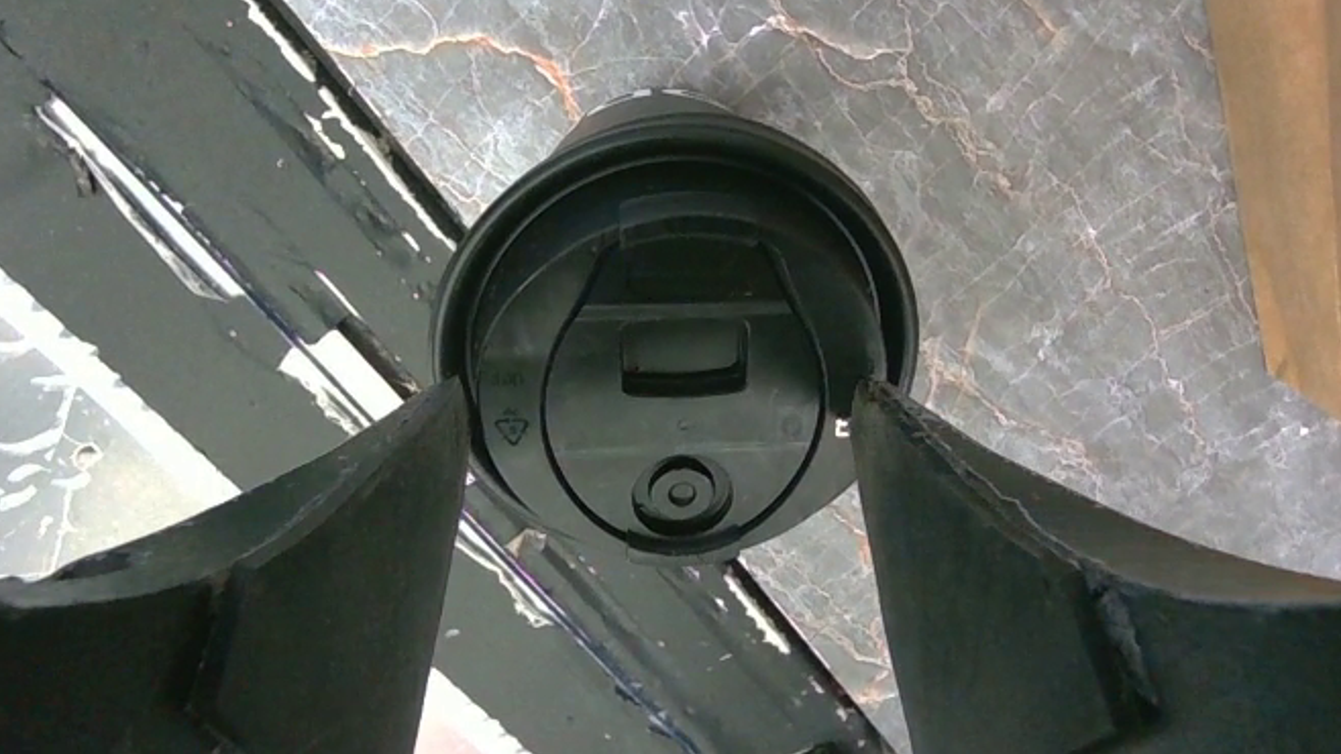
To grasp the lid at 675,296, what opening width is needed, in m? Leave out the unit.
0.079
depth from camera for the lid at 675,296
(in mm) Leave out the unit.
140
